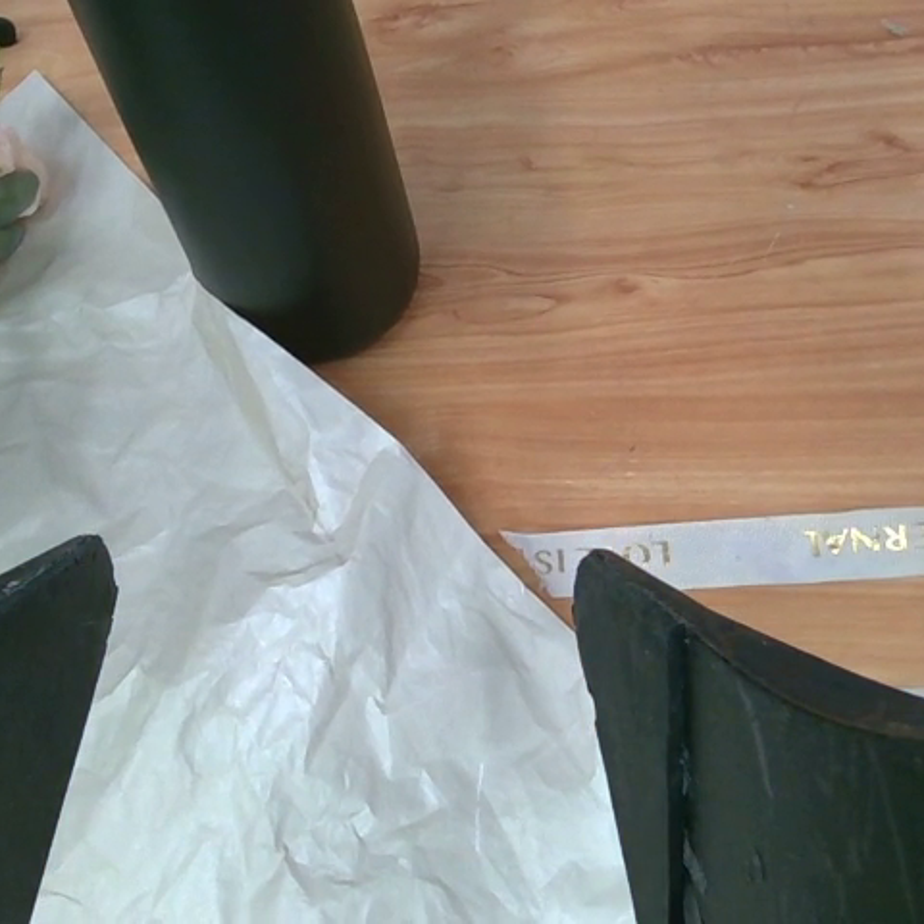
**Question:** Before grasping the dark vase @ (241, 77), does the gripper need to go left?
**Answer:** Yes

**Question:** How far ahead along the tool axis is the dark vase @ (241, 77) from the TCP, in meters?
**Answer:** About 0.163 m.

